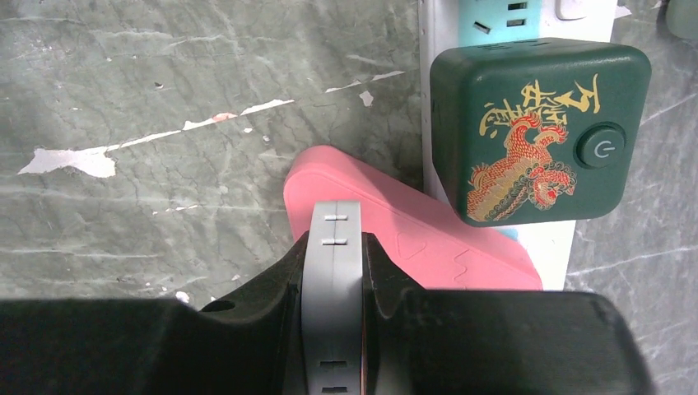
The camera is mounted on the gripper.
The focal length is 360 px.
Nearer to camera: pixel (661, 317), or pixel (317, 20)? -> pixel (317, 20)
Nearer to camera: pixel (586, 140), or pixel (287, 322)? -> pixel (287, 322)
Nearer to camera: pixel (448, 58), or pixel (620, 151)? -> pixel (620, 151)
